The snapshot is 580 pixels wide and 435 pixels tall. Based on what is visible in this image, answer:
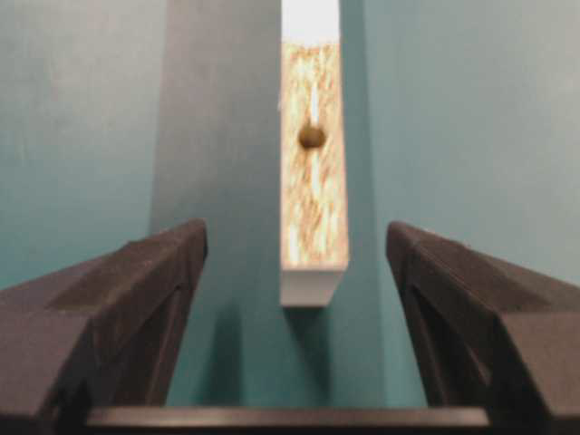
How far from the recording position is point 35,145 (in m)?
0.19

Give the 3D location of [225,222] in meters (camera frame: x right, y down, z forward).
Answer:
(-0.017, 0.003, 0.181)

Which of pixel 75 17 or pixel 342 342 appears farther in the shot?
pixel 75 17

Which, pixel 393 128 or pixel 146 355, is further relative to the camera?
pixel 393 128

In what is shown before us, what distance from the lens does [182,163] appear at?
0.616 ft

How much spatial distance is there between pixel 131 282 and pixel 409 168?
0.12 m

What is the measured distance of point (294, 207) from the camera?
136 millimetres

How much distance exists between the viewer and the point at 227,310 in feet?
0.57

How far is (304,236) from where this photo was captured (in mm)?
133

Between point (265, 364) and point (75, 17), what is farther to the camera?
point (75, 17)

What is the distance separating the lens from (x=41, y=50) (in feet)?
0.66

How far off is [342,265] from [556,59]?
0.13 meters

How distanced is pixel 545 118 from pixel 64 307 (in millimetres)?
174

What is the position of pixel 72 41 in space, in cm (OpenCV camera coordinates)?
(-7.3, -6.1, 20.2)

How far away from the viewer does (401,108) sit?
0.645 ft

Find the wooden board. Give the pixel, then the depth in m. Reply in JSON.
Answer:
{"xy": [314, 181], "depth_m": 0.139}

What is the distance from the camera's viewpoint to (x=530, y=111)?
0.20 metres
